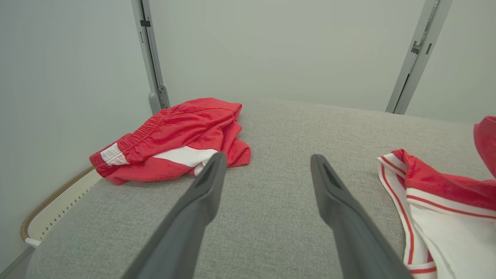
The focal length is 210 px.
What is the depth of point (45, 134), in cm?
48.0
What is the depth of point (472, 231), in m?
0.214
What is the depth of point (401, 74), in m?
0.764
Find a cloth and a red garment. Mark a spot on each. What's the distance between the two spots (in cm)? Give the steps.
Cloth: pixel (472, 248), depth ≈ 20.0 cm
Red garment: pixel (166, 150), depth ≈ 28.5 cm
Gap across the image ≈ 35.4 cm
Depth gap = 28.5 − 20.0 = 8.5 cm
Straight-line distance = √(gap across the image² + depth gap²) = √(35.4² + 8.5²) = 36.4 cm
